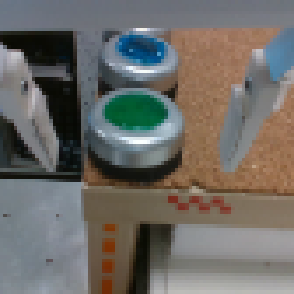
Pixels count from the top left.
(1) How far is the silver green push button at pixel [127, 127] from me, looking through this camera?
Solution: Depth: 24.3 centimetres.
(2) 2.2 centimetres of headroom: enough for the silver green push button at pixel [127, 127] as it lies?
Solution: no
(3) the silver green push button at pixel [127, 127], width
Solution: Probably around 6.4 centimetres.
